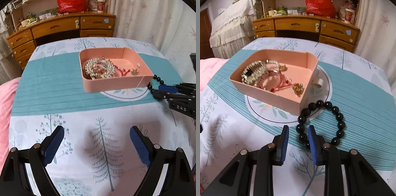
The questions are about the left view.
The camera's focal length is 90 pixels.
[INFO] measured depth of the wooden dresser at (60, 28): 66 cm.
[INFO] the beads at (158, 79) camera distance: 26 cm.
[INFO] true distance the beads at (158, 79) to the wooden dresser at (60, 28): 93 cm.
[INFO] true distance the tree-print tablecloth at (81, 151) to the box at (111, 84): 15 cm.
